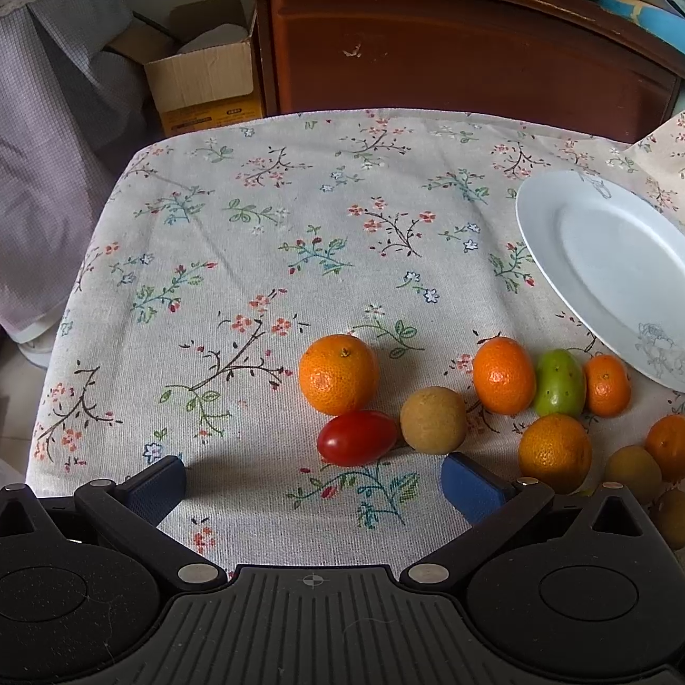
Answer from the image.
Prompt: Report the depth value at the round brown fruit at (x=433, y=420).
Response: I'd estimate 139 millimetres.

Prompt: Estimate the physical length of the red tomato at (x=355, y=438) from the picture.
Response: Roughly 32 millimetres at its longest.

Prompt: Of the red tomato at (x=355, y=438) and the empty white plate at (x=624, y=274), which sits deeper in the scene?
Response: The empty white plate, it's more distant.

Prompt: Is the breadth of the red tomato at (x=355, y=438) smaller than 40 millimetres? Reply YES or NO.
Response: YES

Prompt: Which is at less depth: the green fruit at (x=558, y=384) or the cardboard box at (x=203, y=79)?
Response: The green fruit is the nearer one.

